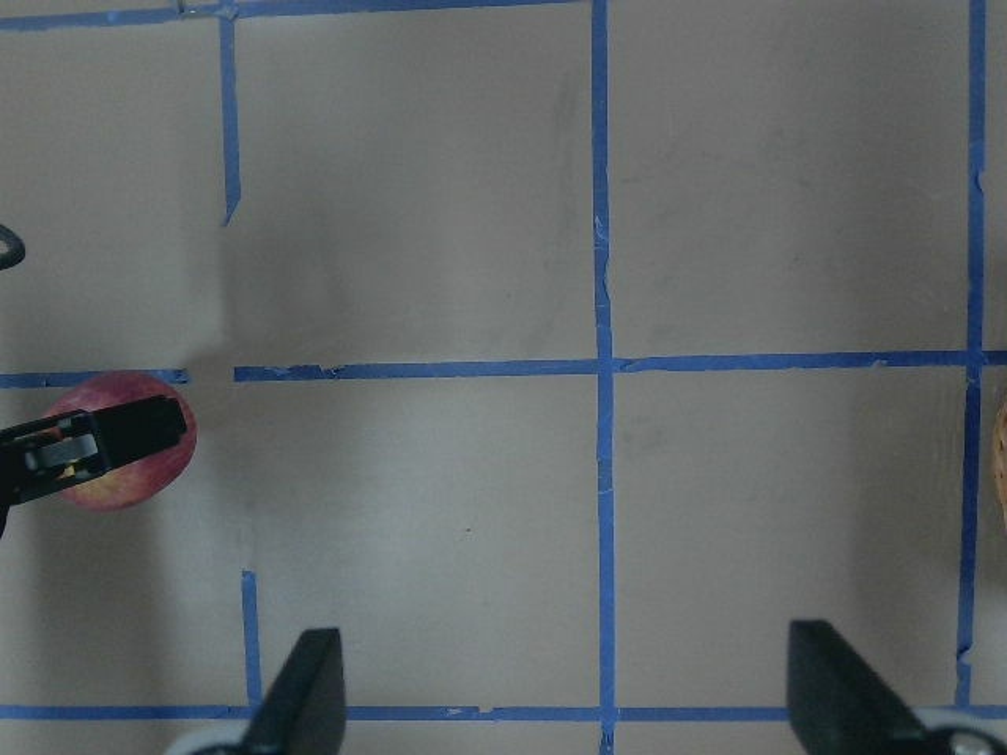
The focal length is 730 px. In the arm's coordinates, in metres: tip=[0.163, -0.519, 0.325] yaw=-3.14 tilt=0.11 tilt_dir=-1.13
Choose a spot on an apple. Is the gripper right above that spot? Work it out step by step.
Apple: pixel (128, 486)
Spot straight below the gripper: (550, 459)
Gap right in the picture ≈ -0.234 m
Gap up in the picture ≈ -0.001 m
Picture right, in the arm's axes = (cos(yaw), sin(yaw)) = (cos(-3.14), sin(-3.14)) = (-1.000, -0.002)
Picture up, in the arm's axes = (-sin(yaw), cos(yaw)) = (0.002, -1.000)
Move = gap right × picture right + gap up × picture up = -0.234 × (-1.000, -0.002) + (-0.001) × (0.002, -1.000) = (0.234, 0.001) m
Target = tip + move = (0.163, -0.519) + (0.234, 0.001) = (0.397, -0.518) m
Distance to move = √(0.234² + 0.001²) = 0.234 m
Lined up (within 0.02 m)? 0.234 ≥ 0.02, so no
